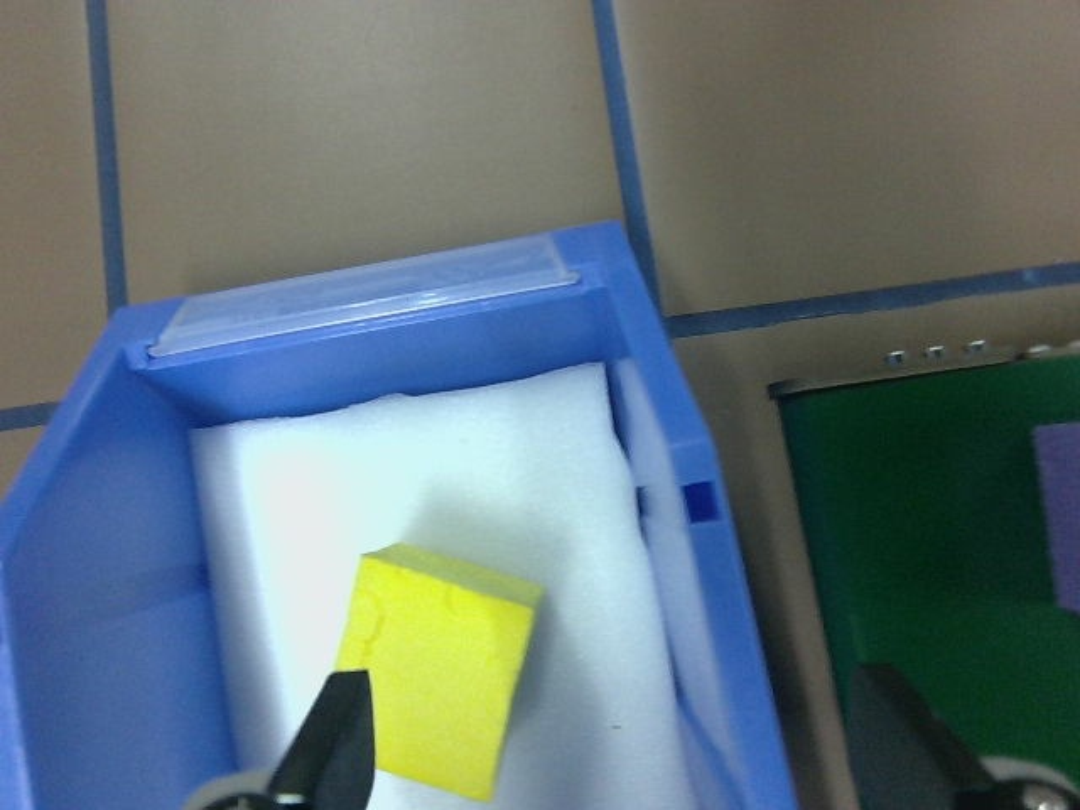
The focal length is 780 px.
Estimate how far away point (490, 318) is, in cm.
28.3
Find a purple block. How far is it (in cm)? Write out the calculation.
Pixel: (1055, 439)
Opposite edges: (1057, 424), (1057, 603)
Apparent size = 603 - 424 = 179 px
Real size ≈ 6.0 cm
Distance from the camera = focal length × real size / apparent size = 780 × 6.0 / 179 = 26.1 cm
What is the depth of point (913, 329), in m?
0.338
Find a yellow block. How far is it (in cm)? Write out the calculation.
Pixel: (441, 625)
Opposite edges: (341, 647), (514, 689)
Apparent size = √((514 - 341)² + (689 - 647)²) = 178 px
Real size ≈ 5.7 cm
Distance from the camera = focal length × real size / apparent size = 780 × 5.7 / 178 = 25.0 cm
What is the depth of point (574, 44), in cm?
35.6
